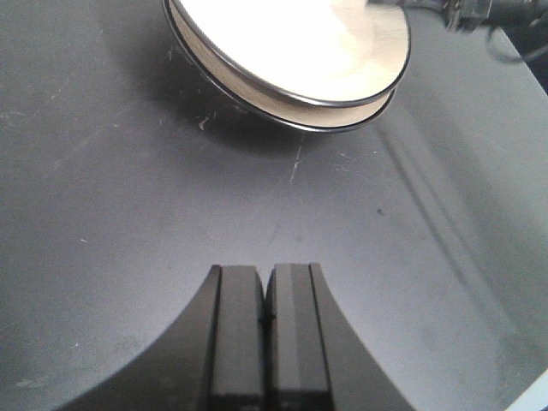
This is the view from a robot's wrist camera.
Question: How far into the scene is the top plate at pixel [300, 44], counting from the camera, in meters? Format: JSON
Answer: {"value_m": 0.367}

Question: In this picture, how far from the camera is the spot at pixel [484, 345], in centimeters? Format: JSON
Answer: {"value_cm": 36.4}

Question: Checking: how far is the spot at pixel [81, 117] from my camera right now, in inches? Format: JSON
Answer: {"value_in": 12.2}

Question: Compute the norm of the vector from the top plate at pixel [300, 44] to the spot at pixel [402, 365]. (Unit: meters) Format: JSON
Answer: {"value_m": 0.274}

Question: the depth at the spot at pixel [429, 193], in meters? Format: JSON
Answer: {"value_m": 0.420}

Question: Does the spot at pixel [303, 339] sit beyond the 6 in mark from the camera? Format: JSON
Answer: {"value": false}

